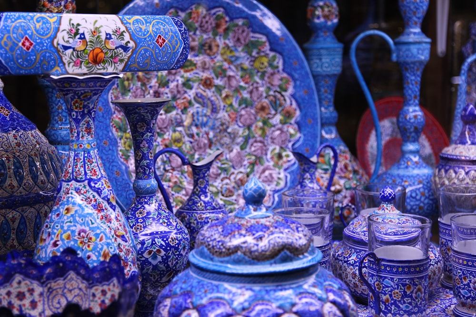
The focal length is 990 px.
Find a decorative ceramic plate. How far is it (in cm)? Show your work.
Position in the image: (394, 137)
Endpoints: (357, 136), (447, 137)
Span in the image = √((447 − 357)² + (137 − 136)²) = 90 px
Real span ≈ 14.3 cm
Distance from the camera = focal length × real span ÷ span in the image = 990 × 14.3 ÷ 90 = 157.3 cm
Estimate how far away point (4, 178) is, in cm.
109.2
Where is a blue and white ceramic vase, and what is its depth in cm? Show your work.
Position in the image: (85, 187)
Endpoints: (78, 76), (91, 264)
Span in the image = √((91 − 78)² + (264 − 76)²) = 188 px
Real span ≈ 19.5 cm
Distance from the camera = focal length × real span ÷ span in the image = 990 × 19.5 ÷ 188 = 102.7 cm
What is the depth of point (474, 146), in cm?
135.0
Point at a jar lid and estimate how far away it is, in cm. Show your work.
Position in the image: (254, 240)
Endpoints: (196, 241), (312, 239)
Span in the image = √((312 − 196)² + (241 − 239)²) = 116 px
Real span ≈ 11.2 cm
Distance from the camera = focal length × real span ÷ span in the image = 990 × 11.2 ÷ 116 = 95.6 cm
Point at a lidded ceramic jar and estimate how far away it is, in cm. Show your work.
Position in the image: (360, 246)
Endpoints: (332, 257), (433, 244)
Span in the image = √((433 − 332)² + (257 − 244)²) = 102 px
Real span ≈ 12.1 cm
Distance from the camera = focal length × real span ÷ span in the image = 990 × 12.1 ÷ 102 = 117.4 cm
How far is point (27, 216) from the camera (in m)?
1.113
